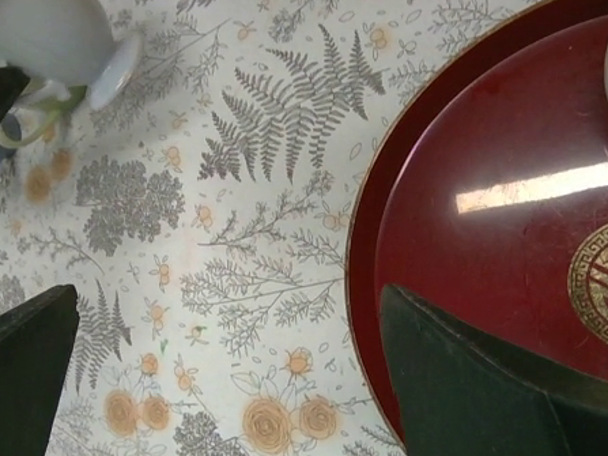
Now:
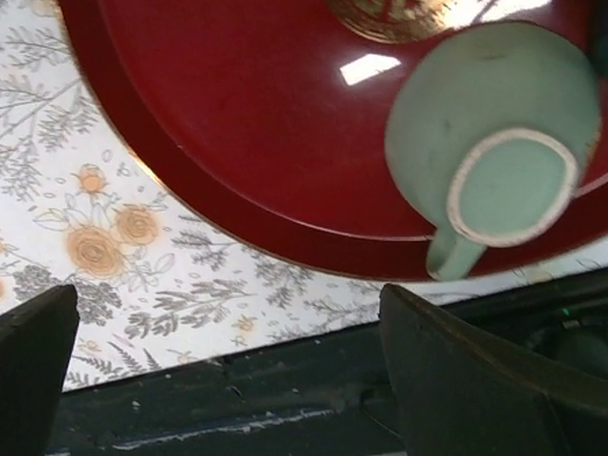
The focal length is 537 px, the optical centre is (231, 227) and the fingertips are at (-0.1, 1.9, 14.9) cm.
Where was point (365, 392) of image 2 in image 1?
out of view
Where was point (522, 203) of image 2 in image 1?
out of view
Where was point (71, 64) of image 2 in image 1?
[332, 268]
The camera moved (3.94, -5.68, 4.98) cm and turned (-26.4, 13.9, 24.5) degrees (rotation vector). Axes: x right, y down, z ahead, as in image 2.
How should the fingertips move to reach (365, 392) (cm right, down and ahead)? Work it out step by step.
Match in image 1: out of view, so can't triangulate
Depth ≈ 35.1 cm
Right of the camera = (x − centre x) × depth ÷ focal length = (365 − 231) × 35.1 ÷ 537 = 8.8 cm
Down from the camera = (y − centre y) × depth ÷ focal length = (392 − 227) × 35.1 ÷ 537 = 10.8 cm
From the fingertips = (right, down, depth) − fingertips = (8.8, 10.8, 35.1) − (-0.1, 1.9, 14.9) = (8.9, 8.9, 20.2) cm
Would closing now pinch that exact spot? no
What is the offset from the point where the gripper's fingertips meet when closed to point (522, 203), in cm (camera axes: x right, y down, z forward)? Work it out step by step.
Match in image 1: out of view, so can't triangulate
Depth ≈ 19.8 cm
Right of the camera ≈ 10.9 cm
Down from the camera ≈ -0.9 cm
From the fingertips = (right, down, depth) − fingertips = (10.9, -0.9, 19.8) − (-0.1, 1.9, 14.9) = (11.0, -2.8, 4.9) cm
Would closing now pinch that exact spot? no
